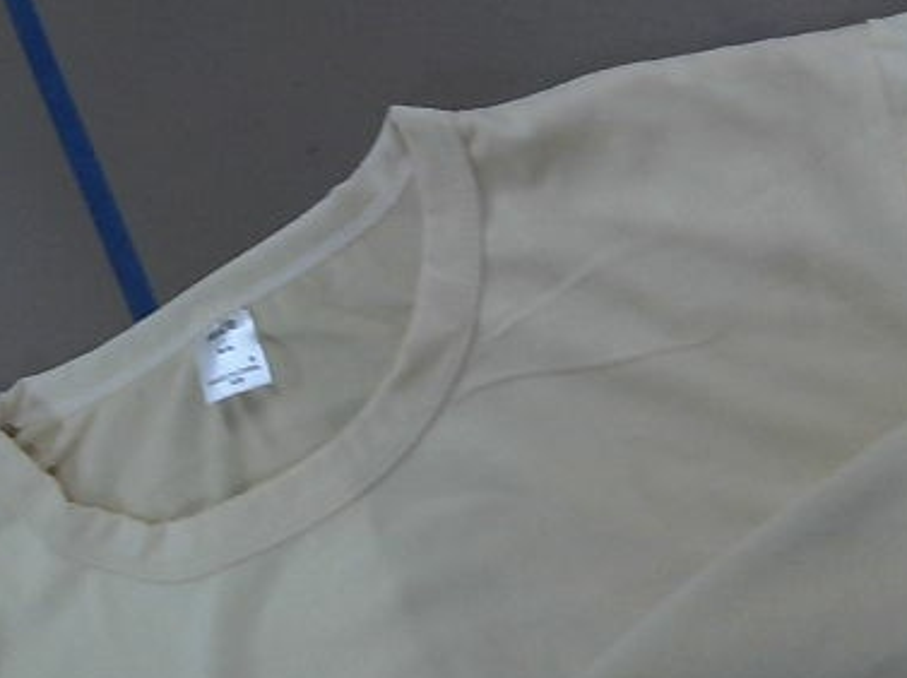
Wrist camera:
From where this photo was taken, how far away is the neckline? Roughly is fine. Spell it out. Three hundred fifty-six millimetres.
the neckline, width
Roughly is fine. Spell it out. Ninety-two millimetres.
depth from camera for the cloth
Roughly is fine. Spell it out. Three hundred ten millimetres.
